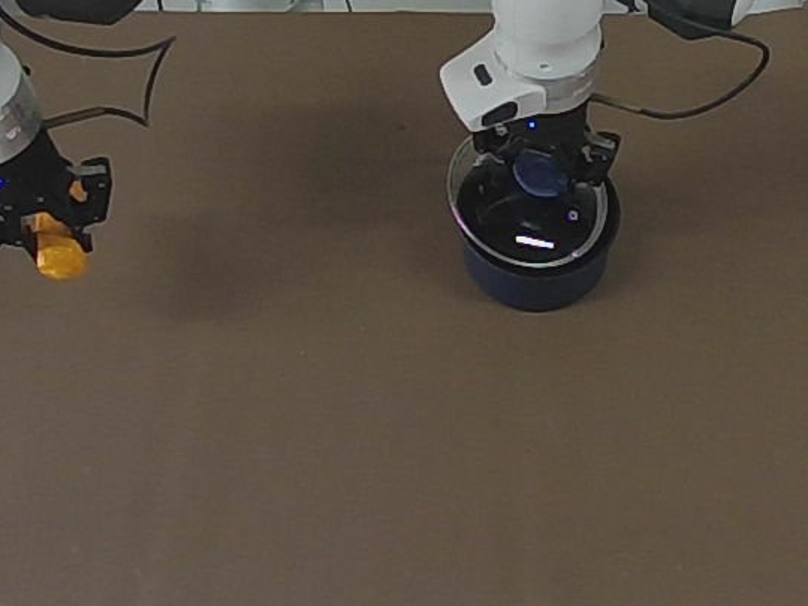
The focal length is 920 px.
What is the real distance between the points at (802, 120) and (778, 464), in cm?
44.3
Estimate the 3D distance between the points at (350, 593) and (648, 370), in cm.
35.6
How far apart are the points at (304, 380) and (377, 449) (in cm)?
10.6
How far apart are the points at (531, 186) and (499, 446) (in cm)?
25.6
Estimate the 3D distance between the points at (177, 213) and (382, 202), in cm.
23.3
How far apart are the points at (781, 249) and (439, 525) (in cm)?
47.8
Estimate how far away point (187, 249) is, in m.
1.02
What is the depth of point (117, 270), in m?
1.00
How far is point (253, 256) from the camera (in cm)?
101.5
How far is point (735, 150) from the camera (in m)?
1.11
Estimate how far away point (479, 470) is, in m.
0.88
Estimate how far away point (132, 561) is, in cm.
82.3
